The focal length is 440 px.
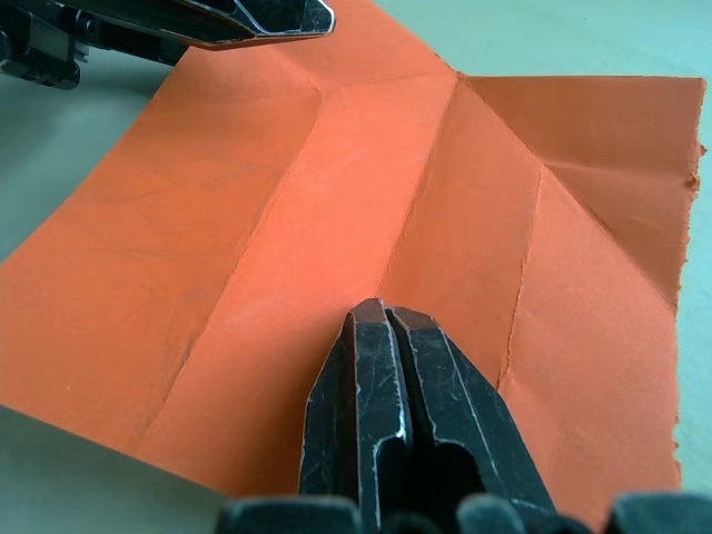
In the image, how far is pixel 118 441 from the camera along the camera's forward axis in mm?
82

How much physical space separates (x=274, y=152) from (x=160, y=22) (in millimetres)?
43

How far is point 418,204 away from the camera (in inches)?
4.91

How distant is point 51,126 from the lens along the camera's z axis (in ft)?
0.487

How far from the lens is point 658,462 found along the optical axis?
0.090 m

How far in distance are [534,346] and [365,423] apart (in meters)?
0.057

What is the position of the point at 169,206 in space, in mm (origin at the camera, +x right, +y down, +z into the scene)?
(-49, -15, 113)

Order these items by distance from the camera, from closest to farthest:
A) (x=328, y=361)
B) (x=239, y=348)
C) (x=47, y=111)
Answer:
(x=328, y=361)
(x=239, y=348)
(x=47, y=111)

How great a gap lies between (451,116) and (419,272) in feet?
0.200

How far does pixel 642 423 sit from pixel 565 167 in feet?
0.249

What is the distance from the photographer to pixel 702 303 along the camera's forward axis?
116 millimetres

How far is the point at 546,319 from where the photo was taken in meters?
0.104

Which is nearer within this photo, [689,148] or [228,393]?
[228,393]

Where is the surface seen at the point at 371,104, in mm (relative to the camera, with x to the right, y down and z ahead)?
(5, -52, 142)

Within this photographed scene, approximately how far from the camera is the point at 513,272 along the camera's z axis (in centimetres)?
11.1

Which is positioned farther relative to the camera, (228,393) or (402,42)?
(402,42)

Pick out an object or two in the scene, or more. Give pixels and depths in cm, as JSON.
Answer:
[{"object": "sheet", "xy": [268, 211], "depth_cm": 11.3}]

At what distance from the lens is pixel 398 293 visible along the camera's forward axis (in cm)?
10.9
